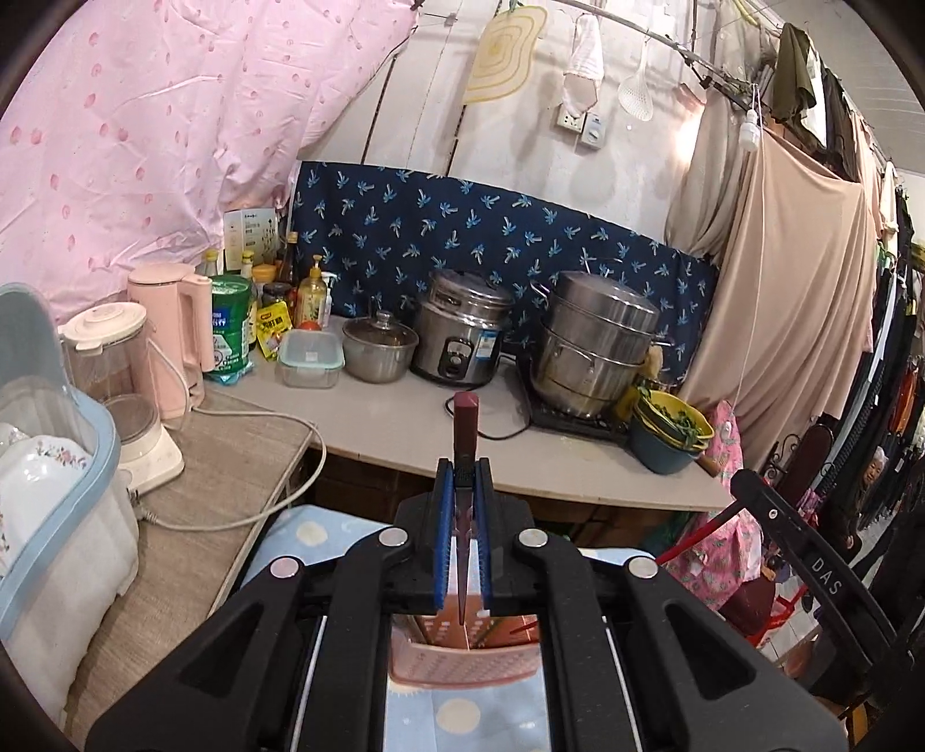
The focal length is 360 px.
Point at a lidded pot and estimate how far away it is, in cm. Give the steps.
Location: (379, 347)
Edge pixels: (344, 352), (418, 343)
Apparent span = √((418 − 344)² + (352 − 343)²) = 75 px
True span ≈ 18.0 cm
Depth = focal length × true span ÷ apparent span = 360 × 18.0 ÷ 75 = 86.4 cm
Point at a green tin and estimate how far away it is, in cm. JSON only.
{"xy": [232, 330], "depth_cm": 60.9}
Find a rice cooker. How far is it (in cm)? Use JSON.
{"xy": [463, 336], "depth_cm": 84.9}
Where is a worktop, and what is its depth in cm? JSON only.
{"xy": [405, 417], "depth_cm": 74.9}
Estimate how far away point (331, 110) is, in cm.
81.1
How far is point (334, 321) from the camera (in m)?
1.105
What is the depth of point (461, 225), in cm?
100.0
